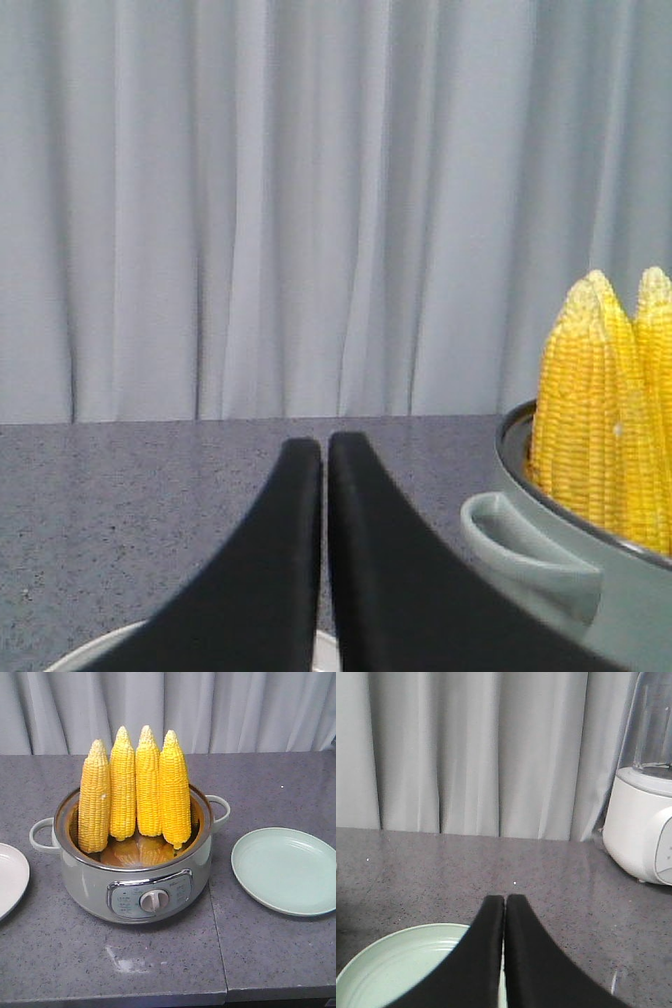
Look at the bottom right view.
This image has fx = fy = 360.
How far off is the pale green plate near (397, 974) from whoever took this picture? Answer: The depth is 40.2 cm.
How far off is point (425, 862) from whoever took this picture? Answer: The depth is 66.1 cm.
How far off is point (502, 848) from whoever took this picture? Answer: The depth is 74.1 cm.
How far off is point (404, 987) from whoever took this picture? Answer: The depth is 38.8 cm.
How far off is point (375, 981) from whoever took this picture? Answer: The depth is 39.0 cm.
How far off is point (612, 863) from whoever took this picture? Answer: The depth is 70.4 cm.
